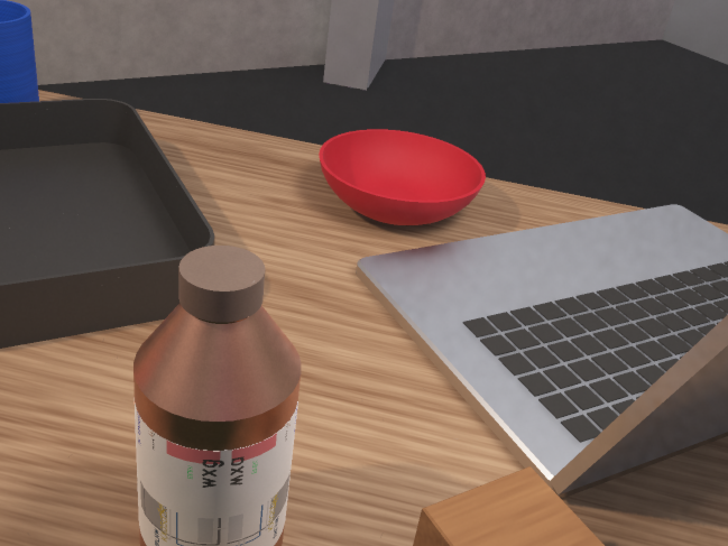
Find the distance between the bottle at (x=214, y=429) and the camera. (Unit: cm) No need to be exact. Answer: Around 27 centimeters
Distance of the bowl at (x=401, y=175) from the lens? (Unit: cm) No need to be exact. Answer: Around 67 centimeters
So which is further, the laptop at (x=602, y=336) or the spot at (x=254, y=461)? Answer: The laptop at (x=602, y=336)
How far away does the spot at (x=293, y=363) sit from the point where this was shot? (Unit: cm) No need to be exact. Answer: Around 29 centimeters
